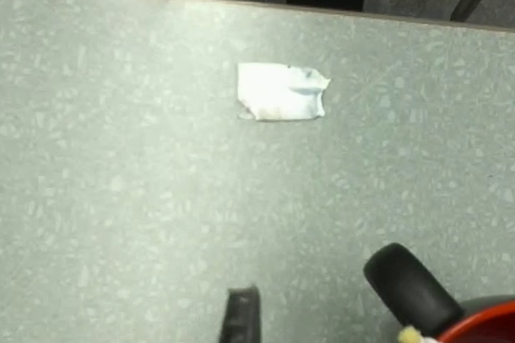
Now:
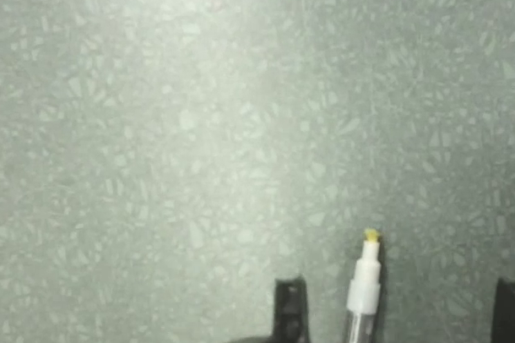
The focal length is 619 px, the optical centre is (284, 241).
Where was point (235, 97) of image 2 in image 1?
[161, 183]
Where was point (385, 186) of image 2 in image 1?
hidden
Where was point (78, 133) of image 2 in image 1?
[24, 155]
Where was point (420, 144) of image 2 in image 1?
[285, 279]
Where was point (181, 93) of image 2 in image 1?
[121, 162]
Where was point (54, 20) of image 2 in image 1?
[46, 61]
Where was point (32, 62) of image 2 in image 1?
[13, 84]
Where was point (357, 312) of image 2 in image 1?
out of view
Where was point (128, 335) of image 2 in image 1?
out of view
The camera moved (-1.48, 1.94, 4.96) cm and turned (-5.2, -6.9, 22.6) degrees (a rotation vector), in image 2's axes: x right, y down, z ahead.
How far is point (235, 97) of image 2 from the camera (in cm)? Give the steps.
Match in image 1: (161, 183)
Lens distortion: small
Corrected for the turn = (161, 183) rotated by (5.2, 6.9, -22.6) degrees = (211, 166)
Shift in y = 166 - 97 = 69 px
Pixels from centre = 166 - 241 = -75 px
Depth = (focal length · move down - pixels from centre · move ahead) / shift = (619 · 1.94 - (-75) · 4.96) / 69 = (1200.86 - (-372)) / 69 = 1572.86 / 69 = 22.8 cm
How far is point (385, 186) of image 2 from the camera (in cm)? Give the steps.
Match in image 1: hidden, so can't triangulate
Depth ≈ 22.3 cm
